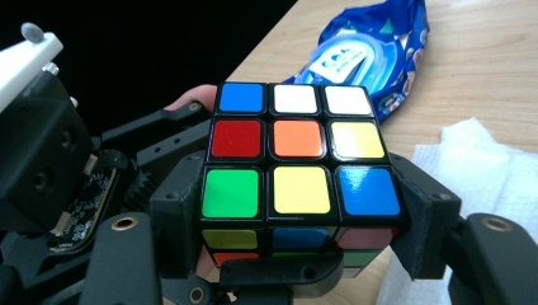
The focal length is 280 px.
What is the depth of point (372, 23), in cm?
30.5
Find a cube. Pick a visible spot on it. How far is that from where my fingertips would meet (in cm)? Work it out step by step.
Where the fingertips would meet: at (290, 168), depth: about 11.2 cm
Cube: at (298, 141), depth: about 8.4 cm
Forward = object depth - fingertip depth = 8.4 - 11.2 = -2.8 cm
Right of the fingertips: about 0.0 cm
Down from the fingertips: about -1.0 cm
Straight-line distance = sqrt(forward^2 + right^2 + down^2) = sqrt((-2.8)^2 + 0.0^2 + (-1.0)^2) = 3.0 cm
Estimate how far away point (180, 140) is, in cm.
13.1
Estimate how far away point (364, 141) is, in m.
0.085
